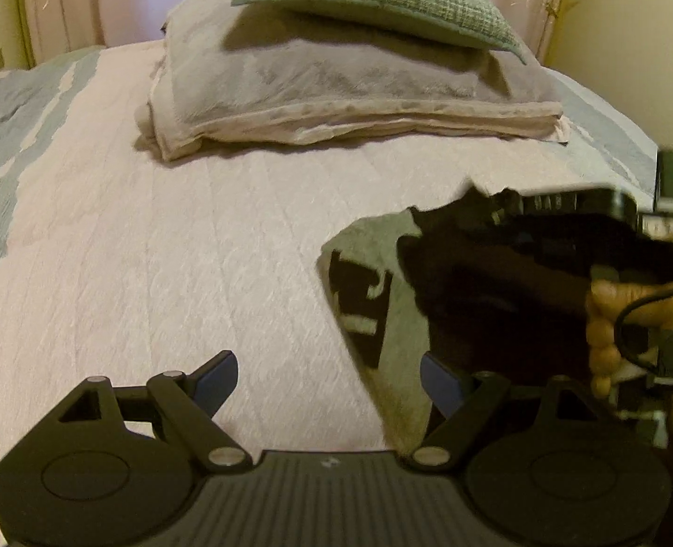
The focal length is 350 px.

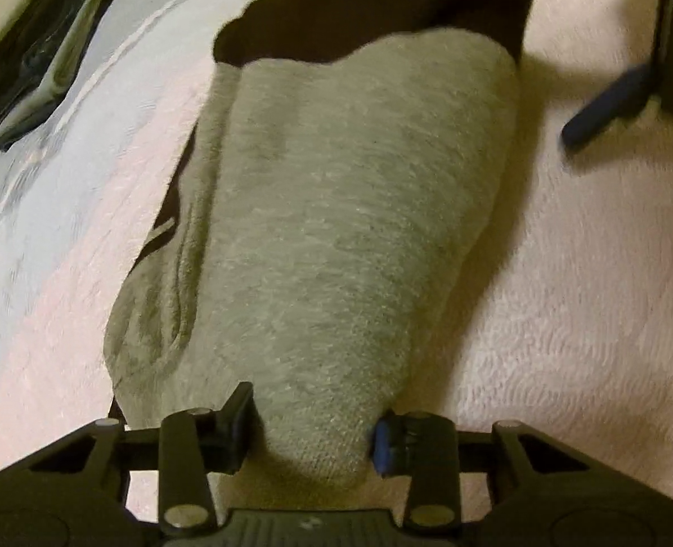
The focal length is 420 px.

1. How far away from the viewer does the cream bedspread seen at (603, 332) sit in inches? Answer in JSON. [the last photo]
{"estimate_in": 5.3}
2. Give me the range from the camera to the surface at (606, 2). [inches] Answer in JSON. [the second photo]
{"estimate_in": 7.2}
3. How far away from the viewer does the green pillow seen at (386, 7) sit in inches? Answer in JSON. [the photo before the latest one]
{"estimate_in": 14.0}
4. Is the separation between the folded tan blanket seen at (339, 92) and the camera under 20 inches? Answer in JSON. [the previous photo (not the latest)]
{"estimate": true}
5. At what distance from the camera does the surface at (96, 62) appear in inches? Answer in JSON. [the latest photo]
{"estimate_in": 19.8}
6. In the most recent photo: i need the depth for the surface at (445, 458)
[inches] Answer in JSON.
{"estimate_in": 3.2}
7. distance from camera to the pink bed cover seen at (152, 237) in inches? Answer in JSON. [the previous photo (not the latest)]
{"estimate_in": 12.2}
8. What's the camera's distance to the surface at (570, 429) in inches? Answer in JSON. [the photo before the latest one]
{"estimate_in": 2.4}
